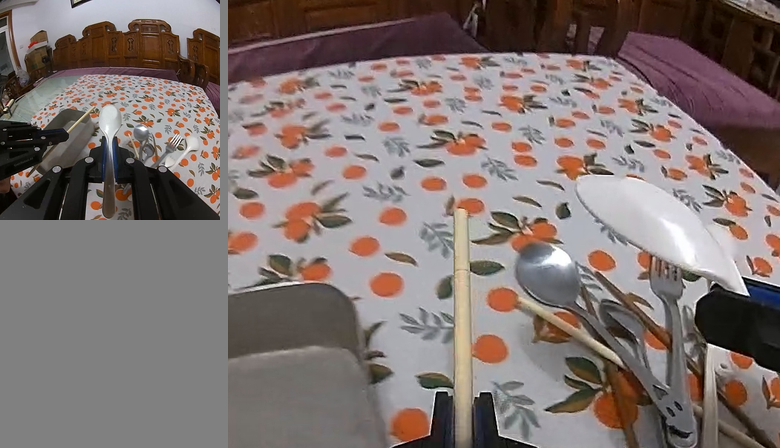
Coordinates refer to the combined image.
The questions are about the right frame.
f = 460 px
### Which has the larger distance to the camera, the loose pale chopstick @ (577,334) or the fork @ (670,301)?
fork

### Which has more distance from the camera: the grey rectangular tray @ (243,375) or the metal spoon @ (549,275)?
metal spoon

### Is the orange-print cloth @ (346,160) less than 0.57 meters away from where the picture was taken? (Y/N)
Y

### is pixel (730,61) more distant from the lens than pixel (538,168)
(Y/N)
Y

